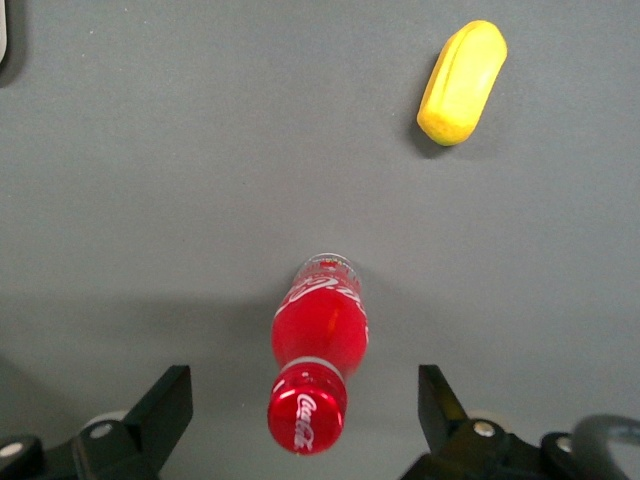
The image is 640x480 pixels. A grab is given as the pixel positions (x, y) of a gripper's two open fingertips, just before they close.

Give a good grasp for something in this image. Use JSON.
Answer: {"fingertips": [[414, 73], [490, 105]]}

